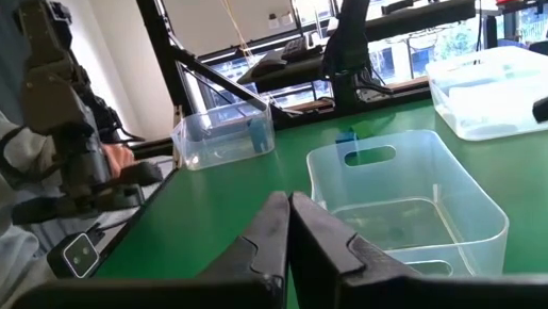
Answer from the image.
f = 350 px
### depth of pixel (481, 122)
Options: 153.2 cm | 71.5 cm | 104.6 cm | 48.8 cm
48.8 cm

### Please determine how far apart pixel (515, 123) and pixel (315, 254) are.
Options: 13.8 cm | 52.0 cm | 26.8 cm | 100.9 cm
52.0 cm

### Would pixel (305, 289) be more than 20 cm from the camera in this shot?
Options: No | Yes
No

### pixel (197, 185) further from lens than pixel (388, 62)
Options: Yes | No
No

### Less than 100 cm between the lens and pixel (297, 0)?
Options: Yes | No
No

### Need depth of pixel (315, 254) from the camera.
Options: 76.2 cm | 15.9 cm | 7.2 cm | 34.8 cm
7.2 cm

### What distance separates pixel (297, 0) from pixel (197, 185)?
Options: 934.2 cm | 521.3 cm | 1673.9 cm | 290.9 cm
290.9 cm

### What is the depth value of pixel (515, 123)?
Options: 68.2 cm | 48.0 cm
48.0 cm

